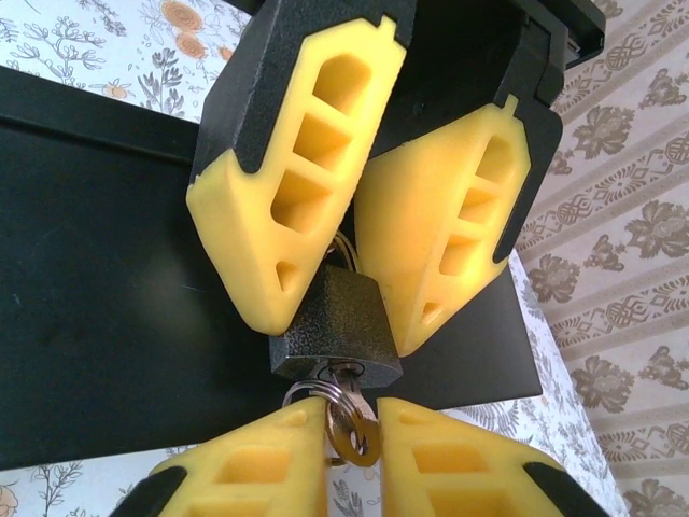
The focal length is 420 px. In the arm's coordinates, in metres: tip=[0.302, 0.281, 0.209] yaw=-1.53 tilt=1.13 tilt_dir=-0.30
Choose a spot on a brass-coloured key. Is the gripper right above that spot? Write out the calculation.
Brass-coloured key: at (352, 430)
Going straight down, the gripper lands at: (353, 418)
Gap right in the picture: about -0.003 m
Gap up in the picture: about -0.003 m
Picture right, in the arm's axes = (cos(yaw), sin(yaw)) = (cos(-1.53), sin(-1.53)) = (0.041, -0.999)
Picture up, in the arm's axes = (-sin(yaw), cos(yaw)) = (0.999, 0.041)
Move = gap right * picture right + gap up * picture up = -0.003 * (0.041, -0.999) + (-0.003) * (0.999, 0.041) = (-0.003, 0.003) m
New position = tip + move = (0.302, 0.281) + (-0.003, 0.003) = (0.299, 0.284) m
Length of the move = sqrt((-0.003)^2 + 0.003^2) = 0.004 m
Lined up (within 0.02 m)? 0.004 < 0.02, so yes
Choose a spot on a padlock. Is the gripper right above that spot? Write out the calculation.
Padlock: at (336, 336)
Going straight down, the gripper lands at: (353, 418)
Gap right in the picture: about -0.010 m
Gap up in the picture: about 0.014 m
Picture right, in the arm's axes = (cos(yaw), sin(yaw)) = (cos(-1.53), sin(-1.53)) = (0.041, -0.999)
Picture up, in the arm's axes = (-sin(yaw), cos(yaw)) = (0.999, 0.041)
Move = gap right * picture right + gap up * picture up = -0.010 * (0.041, -0.999) + 0.014 * (0.999, 0.041) = (0.014, 0.011) m
New position = tip + move = (0.302, 0.281) + (0.014, 0.011) = (0.316, 0.292) m
Length of the move = sqrt(0.014^2 + 0.011^2) = 0.018 m
Lined up (within 0.02 m)? 0.018 < 0.02, so yes
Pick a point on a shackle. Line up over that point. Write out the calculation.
Shackle: at (345, 253)
Going straight down, the gripper lands at: (353, 418)
Gap right in the picture: about 0.001 m
Gap up in the picture: about 0.046 m
Picture right, in the arm's axes = (cos(yaw), sin(yaw)) = (cos(-1.53), sin(-1.53)) = (0.041, -0.999)
Picture up, in the arm's axes = (-sin(yaw), cos(yaw)) = (0.999, 0.041)
Move = gap right * picture right + gap up * picture up = 0.001 * (0.041, -0.999) + 0.046 * (0.999, 0.041) = (0.046, 0.001) m
New position = tip + move = (0.302, 0.281) + (0.046, 0.001) = (0.348, 0.282) m
Length of the move = sqrt(0.046^2 + 0.001^2) = 0.046 m
Lined up to begin with (within 0.02 m)? 0.046 >= 0.02, so no
